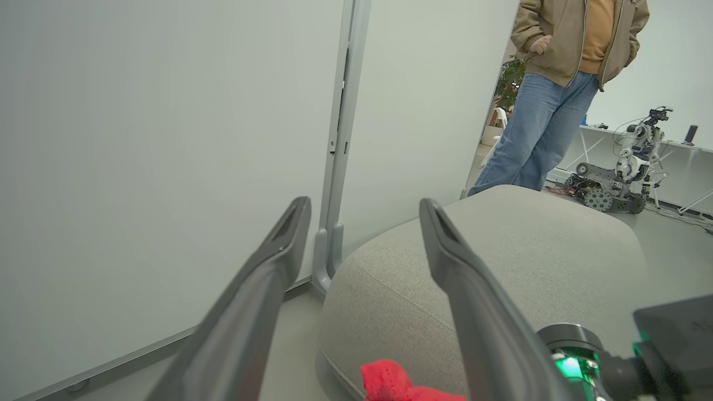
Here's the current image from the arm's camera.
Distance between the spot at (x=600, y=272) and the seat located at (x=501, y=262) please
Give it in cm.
It comes to 22.2cm.
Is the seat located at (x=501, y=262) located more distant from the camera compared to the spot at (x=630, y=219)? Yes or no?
no
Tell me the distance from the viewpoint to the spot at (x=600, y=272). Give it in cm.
About 53.5cm from the camera.
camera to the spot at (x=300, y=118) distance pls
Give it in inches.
Depth: 24.9in.
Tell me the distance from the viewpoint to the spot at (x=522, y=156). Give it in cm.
That's 132.1cm.
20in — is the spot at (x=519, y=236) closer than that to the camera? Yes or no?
no
